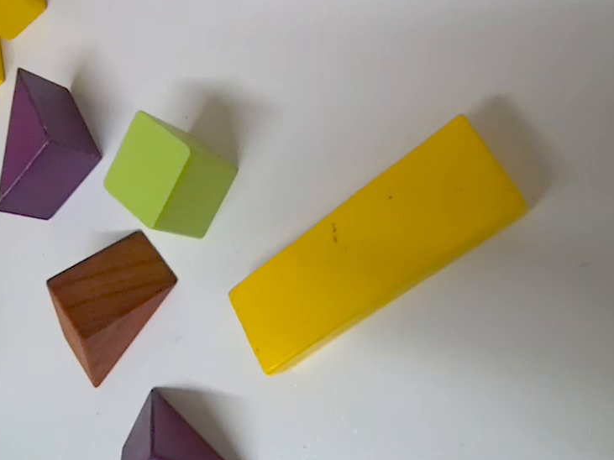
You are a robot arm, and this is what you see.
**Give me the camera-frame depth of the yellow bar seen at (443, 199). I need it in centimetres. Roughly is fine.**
It's 16 centimetres away.

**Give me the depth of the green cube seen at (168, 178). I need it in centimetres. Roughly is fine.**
It's 19 centimetres away.

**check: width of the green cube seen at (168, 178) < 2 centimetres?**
no

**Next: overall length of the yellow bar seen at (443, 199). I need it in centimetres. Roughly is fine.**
About 9 centimetres, I think.

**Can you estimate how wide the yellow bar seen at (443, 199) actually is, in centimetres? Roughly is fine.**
About 3 centimetres, judging by the image.

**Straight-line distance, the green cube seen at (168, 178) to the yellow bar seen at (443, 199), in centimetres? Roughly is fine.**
The distance is about 9 centimetres.

